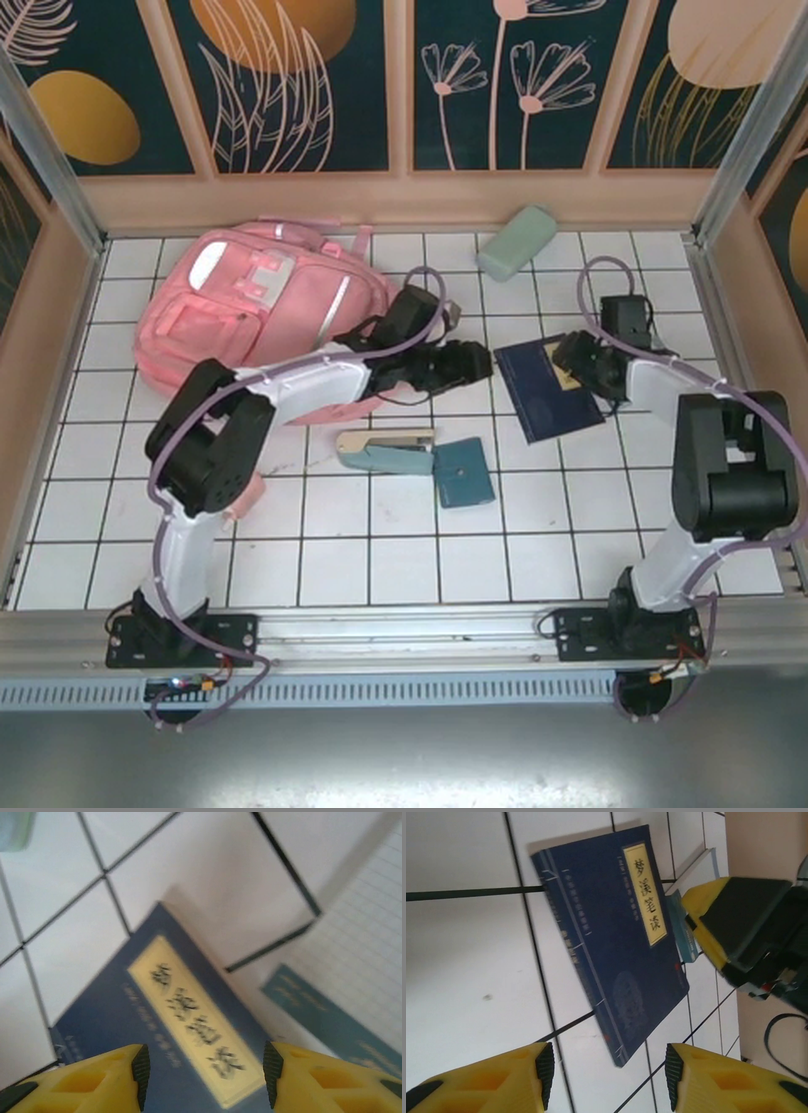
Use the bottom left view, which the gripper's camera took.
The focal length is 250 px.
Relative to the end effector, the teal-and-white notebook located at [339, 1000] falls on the right.
